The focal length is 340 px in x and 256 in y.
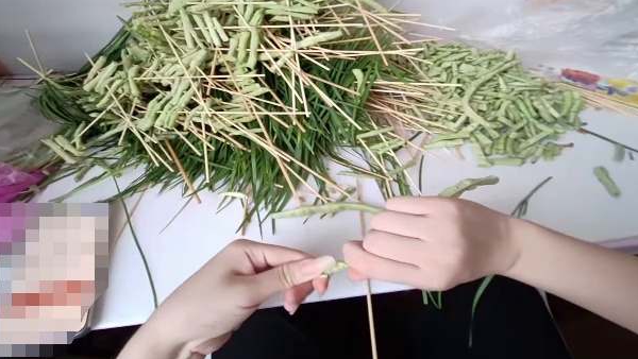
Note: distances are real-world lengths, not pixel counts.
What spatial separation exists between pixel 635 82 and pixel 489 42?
263 millimetres

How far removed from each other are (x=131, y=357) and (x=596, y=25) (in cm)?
72.7

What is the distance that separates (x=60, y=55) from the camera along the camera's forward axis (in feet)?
4.054

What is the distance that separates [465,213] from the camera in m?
0.231

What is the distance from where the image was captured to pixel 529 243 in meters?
0.248

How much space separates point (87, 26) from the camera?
1.182m

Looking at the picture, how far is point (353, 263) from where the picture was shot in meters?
0.243

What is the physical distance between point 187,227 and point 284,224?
0.103m

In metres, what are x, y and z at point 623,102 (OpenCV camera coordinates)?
(0.477, -0.163, 0.530)

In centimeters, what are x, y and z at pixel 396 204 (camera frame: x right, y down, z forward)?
(5.2, 2.1, 24.1)

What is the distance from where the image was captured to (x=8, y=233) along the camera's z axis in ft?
1.345

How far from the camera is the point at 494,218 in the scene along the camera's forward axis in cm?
25.2

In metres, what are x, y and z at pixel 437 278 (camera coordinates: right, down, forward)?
(0.070, 0.076, 0.224)

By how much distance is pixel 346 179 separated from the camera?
1.371 feet

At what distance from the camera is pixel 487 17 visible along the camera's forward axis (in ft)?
1.908
